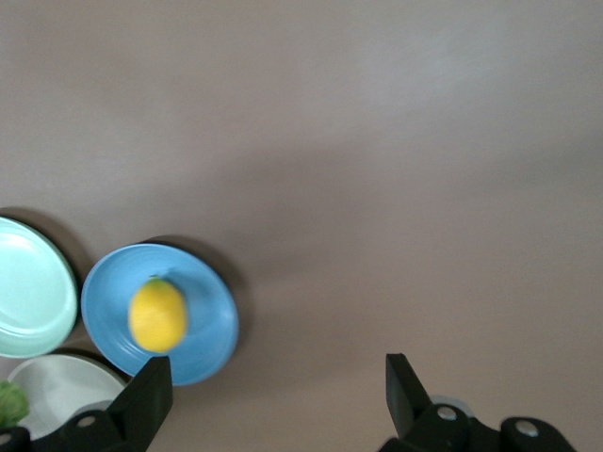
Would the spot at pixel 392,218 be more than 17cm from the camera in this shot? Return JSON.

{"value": true}

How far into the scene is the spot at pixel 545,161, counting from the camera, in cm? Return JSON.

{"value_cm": 38.0}

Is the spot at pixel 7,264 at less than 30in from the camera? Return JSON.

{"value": true}

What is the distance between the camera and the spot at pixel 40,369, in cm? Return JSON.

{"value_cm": 50.4}

